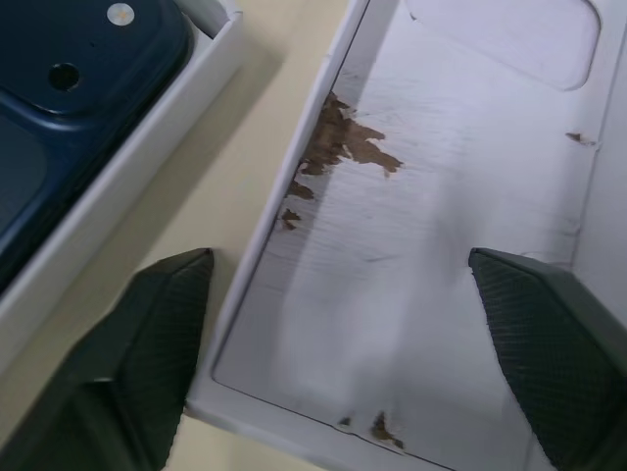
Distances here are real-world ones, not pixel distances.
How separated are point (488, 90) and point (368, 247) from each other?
69mm

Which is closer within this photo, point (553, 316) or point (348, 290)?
point (553, 316)

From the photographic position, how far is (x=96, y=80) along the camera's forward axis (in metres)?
0.09

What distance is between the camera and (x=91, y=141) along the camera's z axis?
0.277 ft

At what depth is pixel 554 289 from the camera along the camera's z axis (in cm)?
6.9

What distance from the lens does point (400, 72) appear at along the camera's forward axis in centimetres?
12.4

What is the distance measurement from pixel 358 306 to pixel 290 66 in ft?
0.25

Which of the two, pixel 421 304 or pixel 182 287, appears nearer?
pixel 182 287

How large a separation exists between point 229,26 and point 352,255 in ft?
0.22

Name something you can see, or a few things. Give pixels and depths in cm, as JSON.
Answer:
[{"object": "white box", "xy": [128, 177], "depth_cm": 9.4}, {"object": "phone", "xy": [59, 109], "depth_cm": 8.3}]

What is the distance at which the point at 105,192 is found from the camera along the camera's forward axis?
0.09 m

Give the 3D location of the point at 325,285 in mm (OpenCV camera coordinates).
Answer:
(5, 13, 102)

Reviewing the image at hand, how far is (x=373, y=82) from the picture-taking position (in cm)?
12.1

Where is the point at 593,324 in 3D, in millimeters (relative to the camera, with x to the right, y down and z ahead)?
(46, 14, 62)

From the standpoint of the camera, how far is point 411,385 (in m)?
0.09

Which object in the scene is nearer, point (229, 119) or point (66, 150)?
point (66, 150)

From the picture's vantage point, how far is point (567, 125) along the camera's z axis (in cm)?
12.7

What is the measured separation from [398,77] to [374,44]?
13 mm
